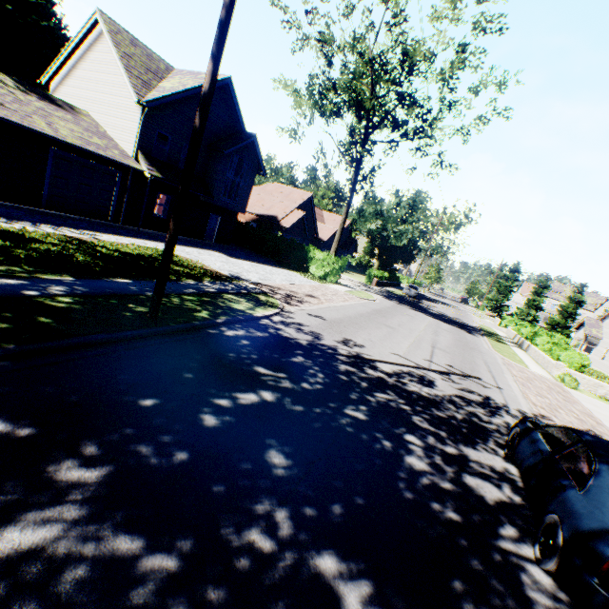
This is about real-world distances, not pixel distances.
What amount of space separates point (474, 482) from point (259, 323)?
6864 mm

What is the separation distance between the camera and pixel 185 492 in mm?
3430

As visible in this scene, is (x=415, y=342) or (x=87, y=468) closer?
(x=87, y=468)

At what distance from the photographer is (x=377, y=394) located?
7.70 metres

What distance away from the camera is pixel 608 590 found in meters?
3.24

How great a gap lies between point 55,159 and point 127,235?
4575 mm

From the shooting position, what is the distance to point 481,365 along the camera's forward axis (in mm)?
15078

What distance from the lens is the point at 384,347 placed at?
1212 centimetres

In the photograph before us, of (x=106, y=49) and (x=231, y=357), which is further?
(x=106, y=49)

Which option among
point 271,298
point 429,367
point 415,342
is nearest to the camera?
point 429,367

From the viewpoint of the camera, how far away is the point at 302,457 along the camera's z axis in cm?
461

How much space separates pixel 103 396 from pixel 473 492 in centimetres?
617

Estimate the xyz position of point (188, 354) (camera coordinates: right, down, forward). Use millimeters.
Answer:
(-2441, 1055, 6430)

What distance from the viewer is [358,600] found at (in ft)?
9.73

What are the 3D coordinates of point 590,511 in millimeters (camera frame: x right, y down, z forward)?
(3571, 2585, 3803)

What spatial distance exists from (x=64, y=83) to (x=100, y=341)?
81.1ft

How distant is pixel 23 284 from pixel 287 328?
6821mm

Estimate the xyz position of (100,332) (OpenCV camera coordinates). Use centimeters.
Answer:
(-392, 54, 585)

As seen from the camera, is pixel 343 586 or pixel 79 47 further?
pixel 79 47

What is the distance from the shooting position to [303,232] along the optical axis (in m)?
35.8

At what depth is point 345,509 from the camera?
3.96 m

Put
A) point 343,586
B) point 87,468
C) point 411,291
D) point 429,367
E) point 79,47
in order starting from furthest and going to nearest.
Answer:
point 411,291
point 79,47
point 429,367
point 87,468
point 343,586

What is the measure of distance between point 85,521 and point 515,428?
8024 mm
